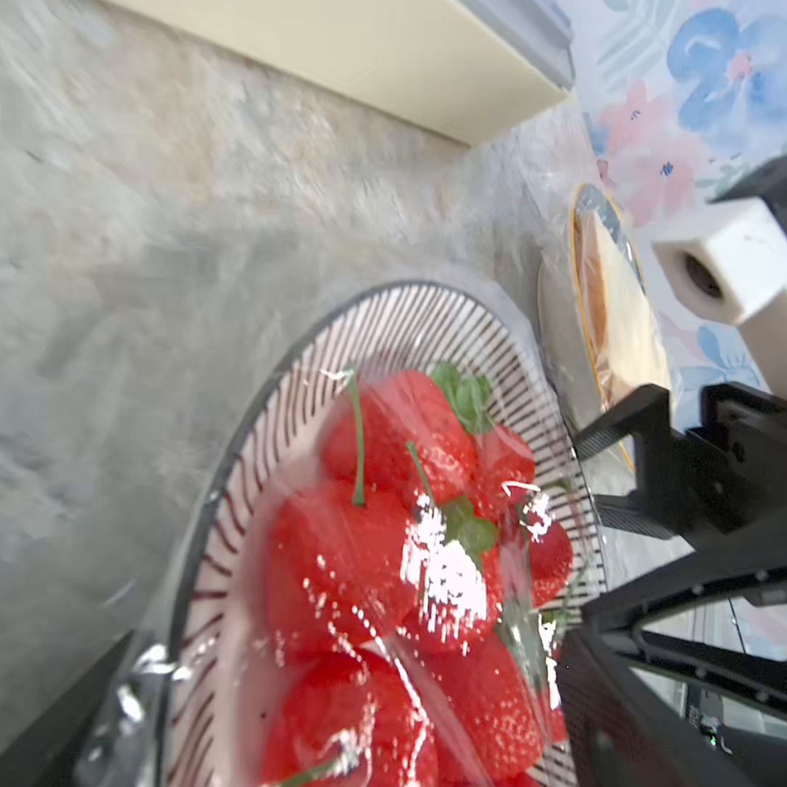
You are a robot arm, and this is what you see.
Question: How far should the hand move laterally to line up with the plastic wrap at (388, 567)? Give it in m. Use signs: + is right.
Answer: 0.006

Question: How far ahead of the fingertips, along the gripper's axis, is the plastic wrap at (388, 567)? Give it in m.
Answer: 0.019

